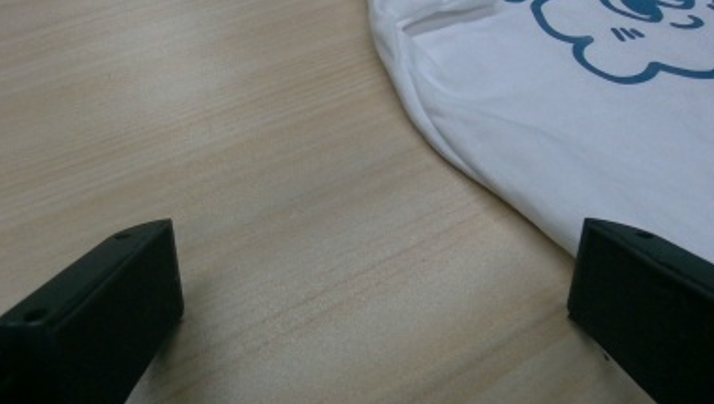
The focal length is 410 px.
### How much further away from here is the surface at (558,155) than the surface at (134,320)?
About 0.057 m

### Is the surface at (335,15) less than 0.3 m out from the lens?
Yes

### What's the distance from my viewpoint to the surface at (109,87)?
About 0.136 m

